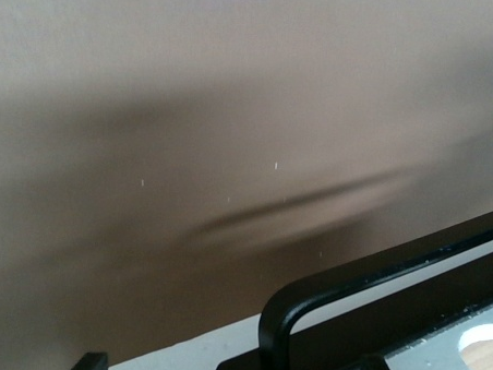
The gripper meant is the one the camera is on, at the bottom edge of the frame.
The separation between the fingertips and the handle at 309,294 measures 4.0 centimeters.
